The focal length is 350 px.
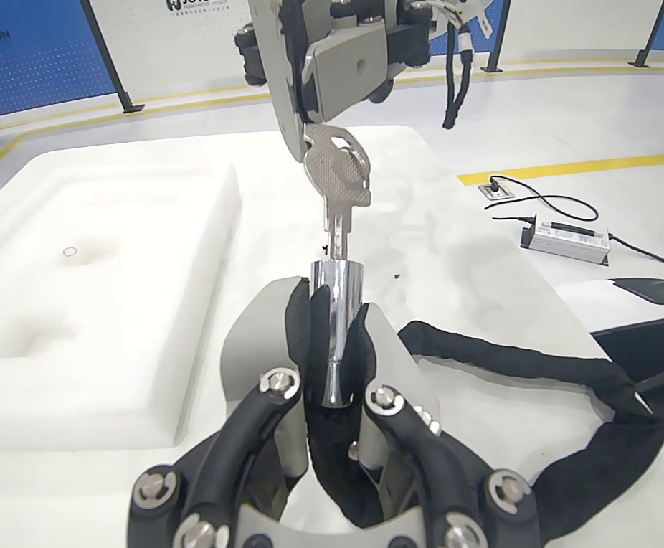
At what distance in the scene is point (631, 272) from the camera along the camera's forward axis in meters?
1.17

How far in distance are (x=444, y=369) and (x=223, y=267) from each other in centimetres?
21.2

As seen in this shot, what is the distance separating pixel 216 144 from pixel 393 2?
1.488 feet

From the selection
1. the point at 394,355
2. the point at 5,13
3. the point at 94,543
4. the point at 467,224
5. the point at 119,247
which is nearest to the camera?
the point at 394,355

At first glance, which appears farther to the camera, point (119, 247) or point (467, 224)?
point (467, 224)

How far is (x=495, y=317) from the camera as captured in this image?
0.27 metres

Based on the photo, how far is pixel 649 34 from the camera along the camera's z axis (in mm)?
2998

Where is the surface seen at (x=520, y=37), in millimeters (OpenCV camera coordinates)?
(1570, -1967, 2931)

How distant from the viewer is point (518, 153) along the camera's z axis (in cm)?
189.1

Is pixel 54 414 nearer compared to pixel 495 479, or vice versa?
pixel 495 479

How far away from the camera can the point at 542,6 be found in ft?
9.12

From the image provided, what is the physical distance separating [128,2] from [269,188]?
9.558 feet

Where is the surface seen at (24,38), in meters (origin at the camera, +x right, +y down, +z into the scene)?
(-2.147, -1.657, 2.358)

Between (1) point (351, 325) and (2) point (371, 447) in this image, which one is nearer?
(2) point (371, 447)

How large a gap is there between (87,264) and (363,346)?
0.27 m

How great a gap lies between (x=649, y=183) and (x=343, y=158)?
2.18m

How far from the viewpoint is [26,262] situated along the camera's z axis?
273mm

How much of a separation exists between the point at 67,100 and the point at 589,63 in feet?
14.49

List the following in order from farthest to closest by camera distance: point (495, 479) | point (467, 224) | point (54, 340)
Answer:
point (467, 224) > point (54, 340) > point (495, 479)

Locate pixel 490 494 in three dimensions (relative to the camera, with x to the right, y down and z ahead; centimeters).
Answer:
(3.2, 4.4, 6.4)

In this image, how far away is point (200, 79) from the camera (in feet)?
9.19

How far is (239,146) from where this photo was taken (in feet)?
1.74

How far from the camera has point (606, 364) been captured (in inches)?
8.17
